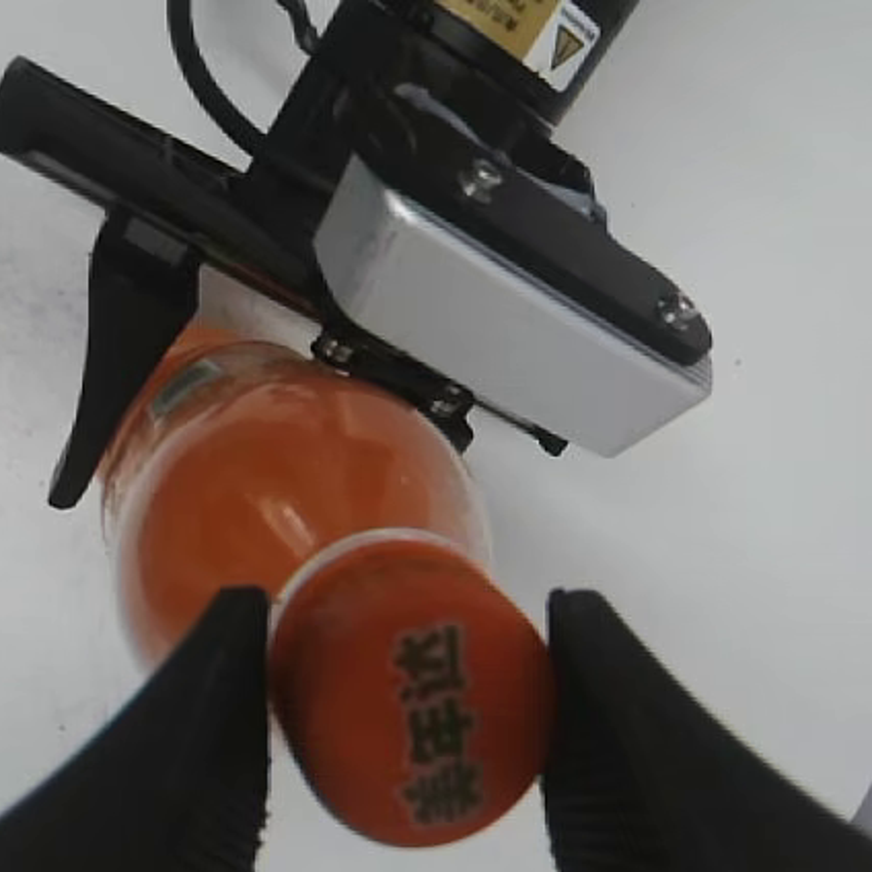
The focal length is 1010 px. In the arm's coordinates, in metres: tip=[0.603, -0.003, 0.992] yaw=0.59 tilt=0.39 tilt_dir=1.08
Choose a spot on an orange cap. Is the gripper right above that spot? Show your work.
Orange cap: pixel (414, 710)
Going straight down, the gripper lands at: (412, 668)
Offset right in the image ≈ -0.006 m
Offset up in the image ≈ 0.004 m
Image right, in the arm's axes = (cos(yaw), sin(yaw)) = (cos(0.59), sin(0.59)) = (0.831, 0.556)
Image up, in the arm's axes = (-sin(yaw), cos(yaw)) = (-0.556, 0.831)
Move = offset right · image right + offset up · image up = -0.006 · (0.831, 0.556) + 0.004 · (-0.556, 0.831) = (-0.007, 0.000) m
New position = tip + move = (0.603, -0.003) + (-0.007, 0.000) = (0.596, -0.003) m
Length of the move = √((-0.007)² + 0.000²) = 0.007 m
Lined up (within 0.02 m)? 0.007 < 0.02, so yes
